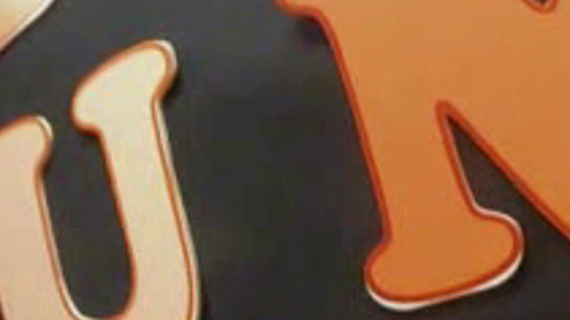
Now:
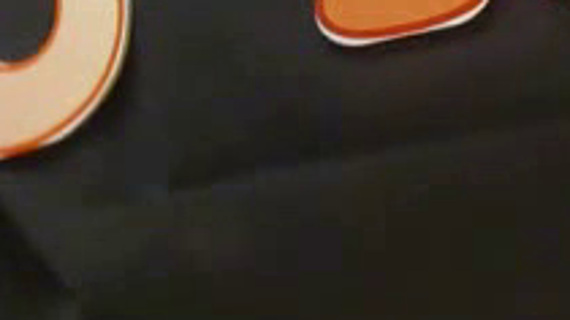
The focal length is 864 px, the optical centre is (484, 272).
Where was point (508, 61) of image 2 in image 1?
[547, 309]
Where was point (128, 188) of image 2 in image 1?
out of view
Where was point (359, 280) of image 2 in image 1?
out of view
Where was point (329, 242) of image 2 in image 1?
out of view
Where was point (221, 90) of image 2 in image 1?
out of view
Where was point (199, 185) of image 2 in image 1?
out of view
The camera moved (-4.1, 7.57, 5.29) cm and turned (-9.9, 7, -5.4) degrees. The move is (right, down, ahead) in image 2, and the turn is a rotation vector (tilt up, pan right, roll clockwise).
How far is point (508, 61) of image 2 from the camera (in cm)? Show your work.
In image 1: (547, 309)
Lens distortion: too large to triangulate
Estimated depth: about 52.0 cm
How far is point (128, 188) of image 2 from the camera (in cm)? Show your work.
In image 1: out of view, so can't triangulate
Estimated depth: about 60.9 cm
